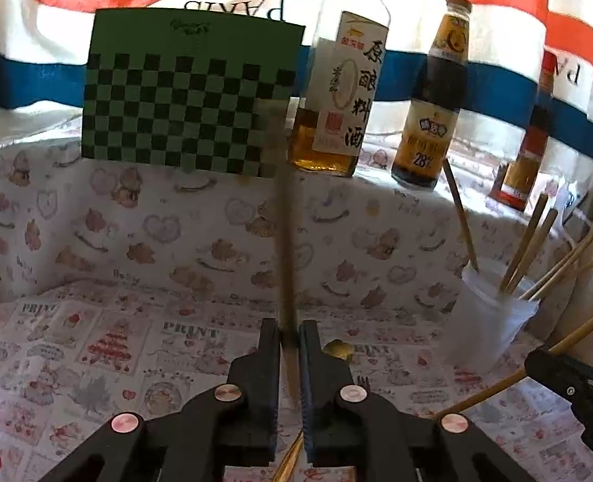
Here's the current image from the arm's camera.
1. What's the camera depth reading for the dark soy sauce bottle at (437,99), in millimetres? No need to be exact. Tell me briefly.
It's roughly 322 millimetres from the lens.
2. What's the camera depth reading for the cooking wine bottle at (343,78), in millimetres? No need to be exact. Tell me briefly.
It's roughly 274 millimetres from the lens.
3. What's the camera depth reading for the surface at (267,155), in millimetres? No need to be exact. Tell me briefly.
It's roughly 266 millimetres from the lens.
